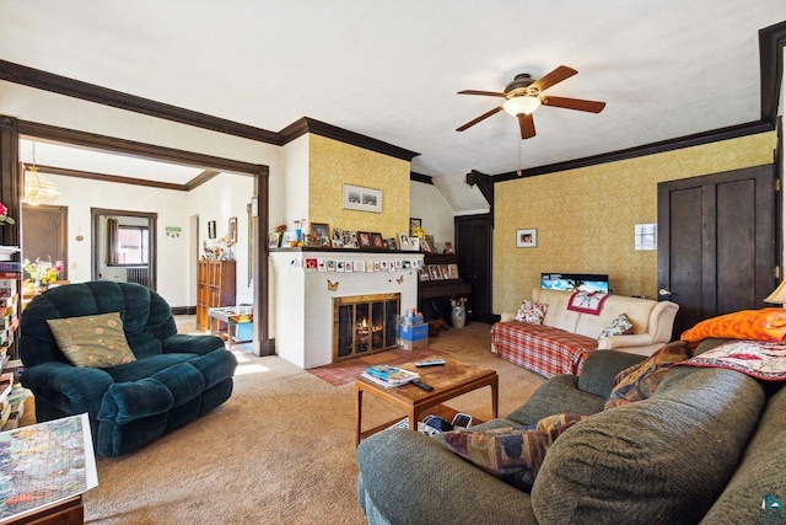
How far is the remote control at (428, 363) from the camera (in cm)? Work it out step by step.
Edges: (414, 364), (445, 361)
Real size across the line of sight: about 21.3 cm
Size in pixels = sqrt((445 - 414)^2 + (364 - 361)^2) = 31 px
Focal length: about 360 px
Distance = focal length * real size / size in pixels = 360 * 21.3 / 31 = 247.4 cm
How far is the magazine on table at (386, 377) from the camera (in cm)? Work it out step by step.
Edges: (367, 368), (418, 380)
Real size across the line of sight: about 31.9 cm
Size in pixels = sqrt((418 - 367)^2 + (380 - 368)^2) = 52 px
Distance = focal length * real size / size in pixels = 360 * 31.9 / 52 = 220.8 cm
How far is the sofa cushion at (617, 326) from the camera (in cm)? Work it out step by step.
Edges: (598, 339), (628, 316)
Real size across the line of sight: about 35.5 cm
Size in pixels = sqrt((628 - 598)^2 + (339 - 316)^2) = 38 px
Distance = focal length * real size / size in pixels = 360 * 35.5 / 38 = 336.3 cm
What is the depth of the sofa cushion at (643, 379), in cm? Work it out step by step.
Edges: (605, 403), (692, 351)
Real size across the line of sight: about 43.9 cm
Size in pixels = sqrt((692 - 605)^2 + (403 - 351)^2) = 101 px
Distance = focal length * real size / size in pixels = 360 * 43.9 / 101 = 156.5 cm
